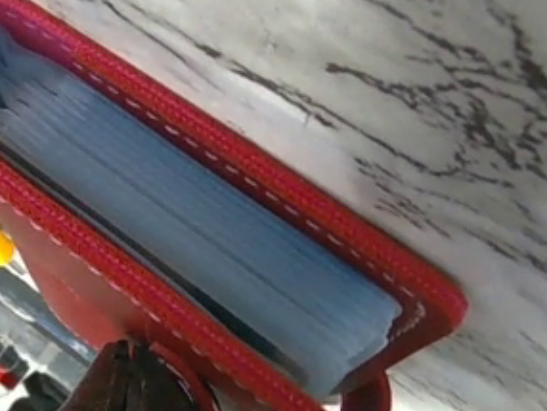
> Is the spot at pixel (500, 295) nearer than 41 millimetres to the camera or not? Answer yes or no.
No
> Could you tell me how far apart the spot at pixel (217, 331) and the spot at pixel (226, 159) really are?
2.1 centimetres
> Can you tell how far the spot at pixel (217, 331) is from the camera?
9.2 centimetres
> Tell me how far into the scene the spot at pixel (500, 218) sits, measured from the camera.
7.0 centimetres
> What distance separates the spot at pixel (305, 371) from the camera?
9.4 centimetres
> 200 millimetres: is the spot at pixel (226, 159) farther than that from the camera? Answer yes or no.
No
